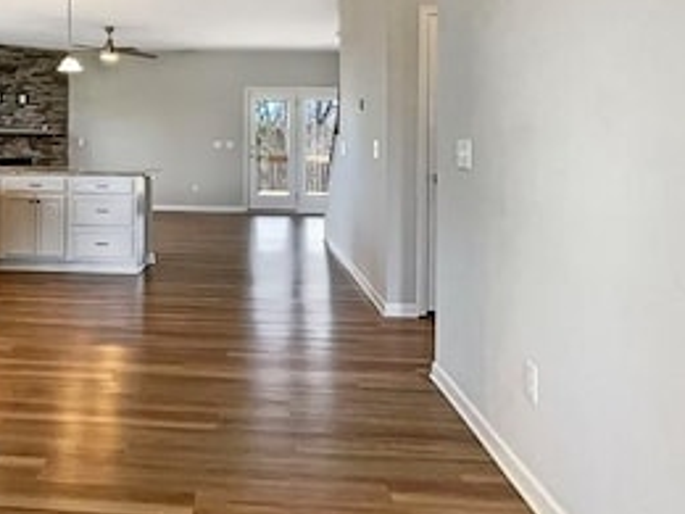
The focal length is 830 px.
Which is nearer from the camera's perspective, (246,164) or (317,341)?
(317,341)

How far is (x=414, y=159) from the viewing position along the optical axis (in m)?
5.33

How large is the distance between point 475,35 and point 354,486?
1.68 meters

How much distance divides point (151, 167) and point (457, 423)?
9.49 meters

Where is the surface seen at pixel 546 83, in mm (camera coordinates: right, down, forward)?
(589, -528, 2560)

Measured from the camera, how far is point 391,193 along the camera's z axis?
213 inches

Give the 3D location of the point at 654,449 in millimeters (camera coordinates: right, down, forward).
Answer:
(651, 394, 2060)

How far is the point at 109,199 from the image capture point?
263 inches

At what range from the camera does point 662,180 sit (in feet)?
6.40

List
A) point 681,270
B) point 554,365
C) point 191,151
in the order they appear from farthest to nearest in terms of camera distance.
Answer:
point 191,151
point 554,365
point 681,270

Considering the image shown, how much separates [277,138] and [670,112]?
10.9m

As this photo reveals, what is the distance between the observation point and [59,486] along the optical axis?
2666 mm

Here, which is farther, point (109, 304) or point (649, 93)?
point (109, 304)

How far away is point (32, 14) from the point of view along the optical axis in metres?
8.38

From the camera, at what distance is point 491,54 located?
3.04 m

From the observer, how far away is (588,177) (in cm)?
231

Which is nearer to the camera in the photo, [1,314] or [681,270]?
[681,270]

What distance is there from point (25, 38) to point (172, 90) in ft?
8.02

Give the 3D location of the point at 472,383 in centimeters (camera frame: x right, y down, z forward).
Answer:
(47, 46, 346)

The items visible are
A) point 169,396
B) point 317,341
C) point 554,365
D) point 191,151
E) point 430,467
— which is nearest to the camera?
point 554,365

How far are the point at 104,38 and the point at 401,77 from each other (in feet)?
21.3

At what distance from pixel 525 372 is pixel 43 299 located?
373 centimetres

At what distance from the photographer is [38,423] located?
10.5ft
